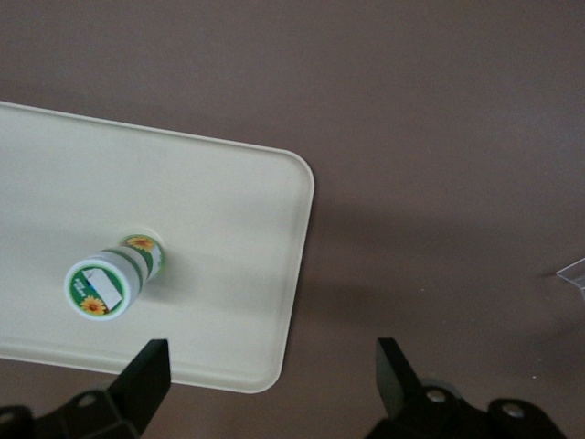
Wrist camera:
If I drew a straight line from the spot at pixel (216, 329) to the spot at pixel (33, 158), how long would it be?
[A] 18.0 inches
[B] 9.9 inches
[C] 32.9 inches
B
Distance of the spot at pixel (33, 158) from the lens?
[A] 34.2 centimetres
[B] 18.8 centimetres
A
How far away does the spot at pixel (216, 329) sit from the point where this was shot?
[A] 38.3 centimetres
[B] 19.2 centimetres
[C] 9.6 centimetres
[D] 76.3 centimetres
A
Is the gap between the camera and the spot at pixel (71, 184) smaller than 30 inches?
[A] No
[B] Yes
B
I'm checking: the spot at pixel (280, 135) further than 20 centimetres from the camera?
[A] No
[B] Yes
B
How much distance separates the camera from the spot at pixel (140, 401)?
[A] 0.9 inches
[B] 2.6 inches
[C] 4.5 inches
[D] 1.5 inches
C
